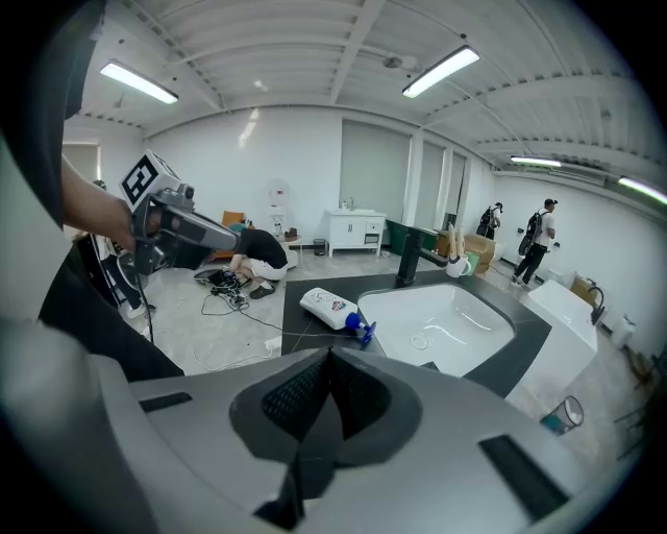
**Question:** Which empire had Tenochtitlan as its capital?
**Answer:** Tenochtitlan was the capital of the Aztec Empire.

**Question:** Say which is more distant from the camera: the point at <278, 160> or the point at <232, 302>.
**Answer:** point at <278, 160>

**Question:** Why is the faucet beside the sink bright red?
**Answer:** The faucet beside the sink is not red; it is black.

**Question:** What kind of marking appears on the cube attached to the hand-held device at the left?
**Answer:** The cube bears a black-and-white square pattern resembling a fiducial marker.

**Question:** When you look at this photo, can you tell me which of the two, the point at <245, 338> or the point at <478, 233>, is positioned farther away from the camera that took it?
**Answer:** point at <478, 233>

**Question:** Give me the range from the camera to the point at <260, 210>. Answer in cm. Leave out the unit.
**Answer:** 268

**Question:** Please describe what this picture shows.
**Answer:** A wide-angle view from a gripper shows a white room with a sink set in a dark countertop, a bottle lying beside it, a person's arm near a hand-held device, and several people in the background.

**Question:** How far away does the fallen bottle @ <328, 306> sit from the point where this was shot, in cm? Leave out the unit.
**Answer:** 32

